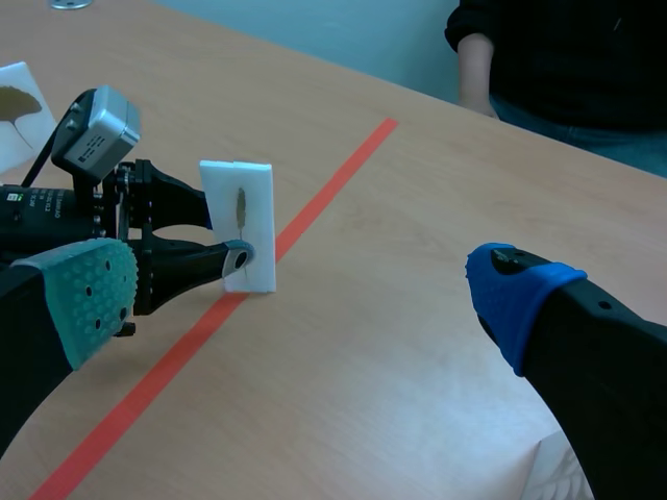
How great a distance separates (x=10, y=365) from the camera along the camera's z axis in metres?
0.073

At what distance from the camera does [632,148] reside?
77.4 centimetres

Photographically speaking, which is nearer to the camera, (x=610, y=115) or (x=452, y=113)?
(x=452, y=113)

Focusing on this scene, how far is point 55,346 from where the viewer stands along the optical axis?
0.083 meters

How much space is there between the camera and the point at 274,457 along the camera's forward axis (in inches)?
11.72

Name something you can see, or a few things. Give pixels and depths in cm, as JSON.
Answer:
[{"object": "card", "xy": [241, 223], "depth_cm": 31.7}]

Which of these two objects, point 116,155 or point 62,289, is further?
point 116,155

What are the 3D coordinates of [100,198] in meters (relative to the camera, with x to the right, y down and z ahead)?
(-0.154, -0.032, 0.260)

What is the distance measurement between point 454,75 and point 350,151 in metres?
0.711

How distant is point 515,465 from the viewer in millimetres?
306

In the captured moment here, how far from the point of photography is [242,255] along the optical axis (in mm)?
307

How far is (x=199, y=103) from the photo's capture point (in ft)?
1.892

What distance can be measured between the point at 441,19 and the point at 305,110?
2.058 ft

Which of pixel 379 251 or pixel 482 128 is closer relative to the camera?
pixel 379 251

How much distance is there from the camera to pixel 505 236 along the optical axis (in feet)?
1.494

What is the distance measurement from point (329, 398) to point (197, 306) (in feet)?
0.480

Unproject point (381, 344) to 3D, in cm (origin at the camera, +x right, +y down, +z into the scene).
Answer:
(3.7, 8.5, 36.2)

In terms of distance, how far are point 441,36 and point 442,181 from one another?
699 mm
